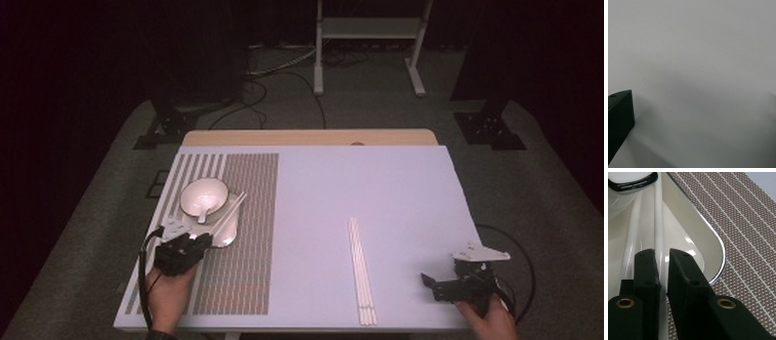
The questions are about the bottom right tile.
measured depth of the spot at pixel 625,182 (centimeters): 6.7
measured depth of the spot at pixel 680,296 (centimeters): 8.2
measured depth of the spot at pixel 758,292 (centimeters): 15.6
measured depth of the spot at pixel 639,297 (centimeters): 7.5
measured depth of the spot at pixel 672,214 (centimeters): 17.4
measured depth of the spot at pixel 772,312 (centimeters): 15.1
